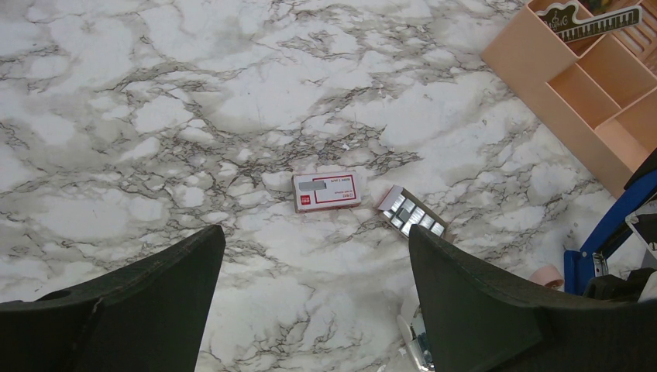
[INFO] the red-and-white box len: 7 cm
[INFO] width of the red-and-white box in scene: 4 cm
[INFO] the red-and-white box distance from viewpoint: 35 cm
